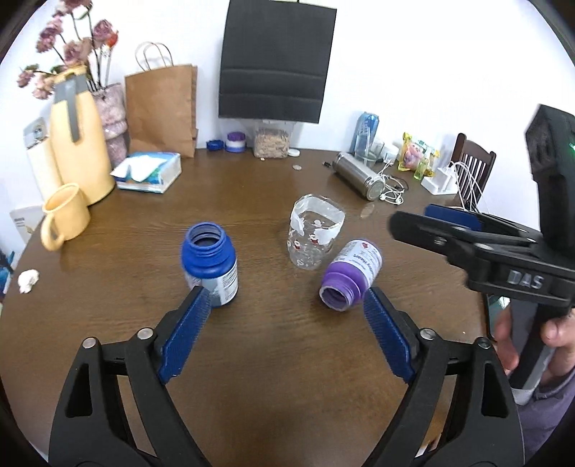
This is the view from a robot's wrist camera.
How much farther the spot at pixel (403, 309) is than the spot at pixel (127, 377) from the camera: 5.1 inches.
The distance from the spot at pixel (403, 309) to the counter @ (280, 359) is 7.8 inches.
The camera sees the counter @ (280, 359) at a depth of 8.7 inches.
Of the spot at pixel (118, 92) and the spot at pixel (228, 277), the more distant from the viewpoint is the spot at pixel (118, 92).
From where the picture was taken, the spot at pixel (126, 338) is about 7.7 inches away.
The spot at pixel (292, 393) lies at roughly 7.5 inches from the camera.
